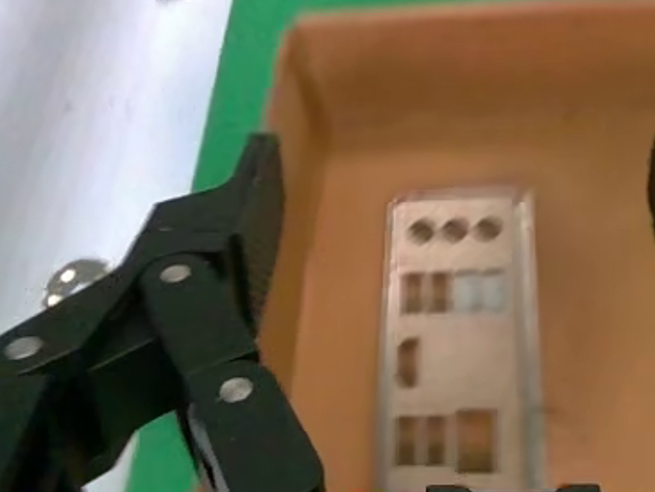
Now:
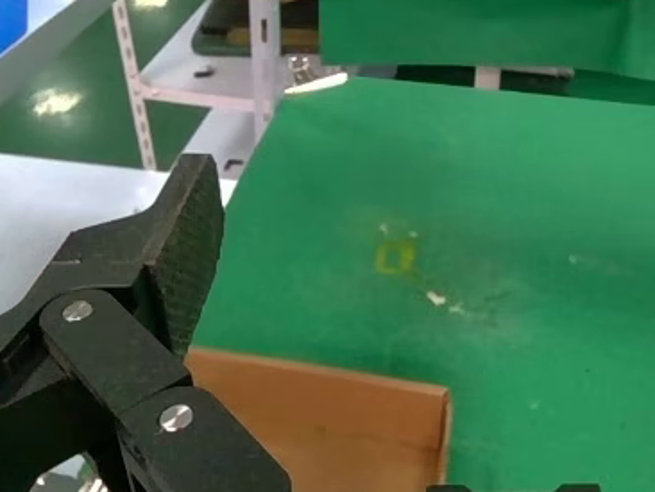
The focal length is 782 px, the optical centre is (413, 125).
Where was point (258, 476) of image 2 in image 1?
on the gripper
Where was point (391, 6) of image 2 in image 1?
out of view
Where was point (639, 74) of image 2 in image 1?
out of view
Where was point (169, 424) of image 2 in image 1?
on the gripper
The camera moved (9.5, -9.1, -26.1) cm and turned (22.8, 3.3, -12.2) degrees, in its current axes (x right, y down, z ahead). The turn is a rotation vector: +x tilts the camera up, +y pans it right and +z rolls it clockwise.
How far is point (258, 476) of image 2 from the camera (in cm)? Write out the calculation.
Same point in image 1: it moves with the camera, so can't triangulate
Depth ≈ 7.8 cm
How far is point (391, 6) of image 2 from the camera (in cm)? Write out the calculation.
Same point in image 1: out of view, so can't triangulate
Depth ≈ 160.9 cm
